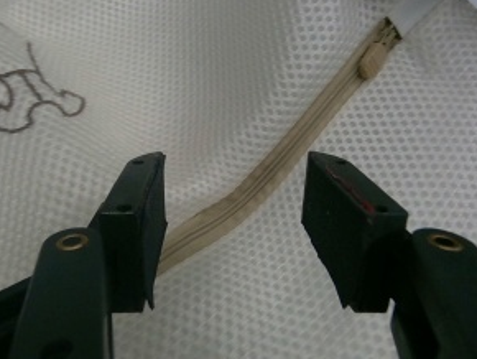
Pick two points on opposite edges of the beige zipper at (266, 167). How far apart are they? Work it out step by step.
Physical size ~ 16.1 cm
Edges: (160, 274), (398, 35)
Size in pixels = sqrt((398 - 160)**2 + (274 - 35)**2) = 337 px
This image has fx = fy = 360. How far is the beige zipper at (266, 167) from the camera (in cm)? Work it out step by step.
Depth = focal length * physical size / size in pixels = 360 * 16.1 / 337 = 17.2 cm
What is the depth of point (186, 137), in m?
0.189
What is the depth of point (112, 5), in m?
0.218
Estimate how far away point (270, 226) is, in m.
0.167
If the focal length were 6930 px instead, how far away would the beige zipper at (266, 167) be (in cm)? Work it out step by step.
Depth = focal length * physical size / size in pixels = 6930 * 16.1 / 337 = 331.1 cm
